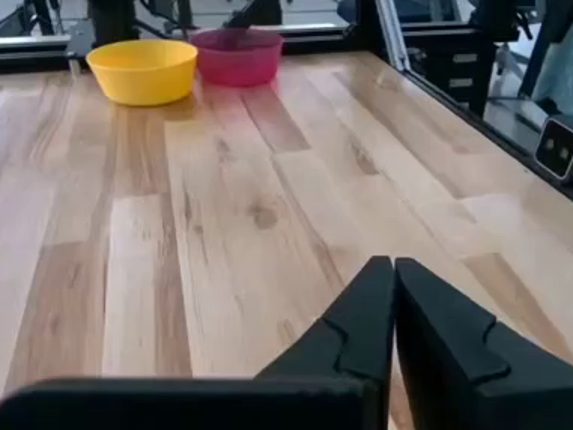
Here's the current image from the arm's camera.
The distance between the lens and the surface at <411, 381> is 3 inches.
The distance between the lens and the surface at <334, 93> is 24 inches.
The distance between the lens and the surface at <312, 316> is 12 inches.
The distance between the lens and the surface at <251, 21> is 28 inches.
